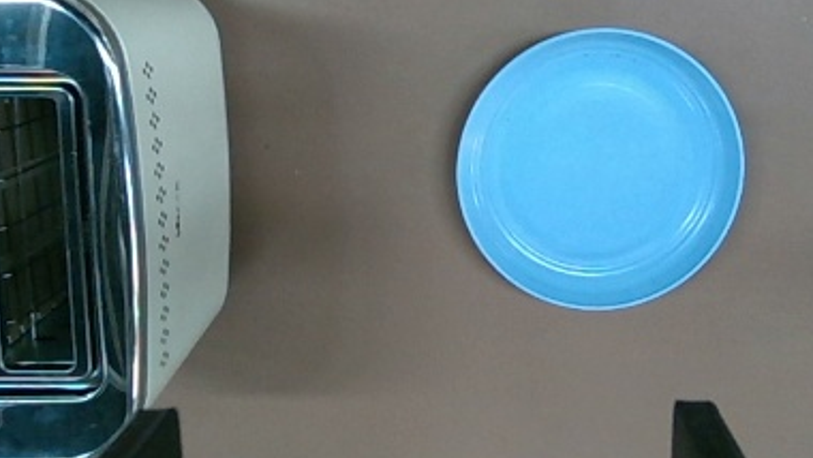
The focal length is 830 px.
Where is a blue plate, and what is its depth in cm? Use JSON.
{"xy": [600, 170], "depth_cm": 58.6}
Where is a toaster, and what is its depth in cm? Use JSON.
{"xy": [78, 84], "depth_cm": 38.9}
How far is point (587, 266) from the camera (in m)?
0.59
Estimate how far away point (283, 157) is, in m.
0.58
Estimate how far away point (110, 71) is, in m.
0.39
